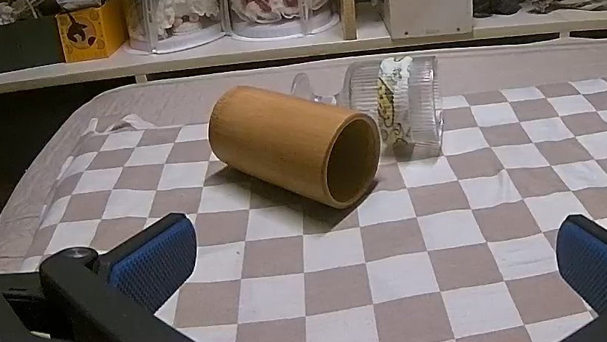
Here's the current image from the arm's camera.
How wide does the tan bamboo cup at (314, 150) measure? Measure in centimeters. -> 6.4 centimeters
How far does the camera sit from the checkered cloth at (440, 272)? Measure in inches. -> 12.7 inches
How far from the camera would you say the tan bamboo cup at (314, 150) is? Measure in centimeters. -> 36.4 centimeters
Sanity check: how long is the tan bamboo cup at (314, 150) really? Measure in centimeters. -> 13.4 centimeters
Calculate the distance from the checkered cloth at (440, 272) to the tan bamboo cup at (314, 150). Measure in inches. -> 4.6 inches
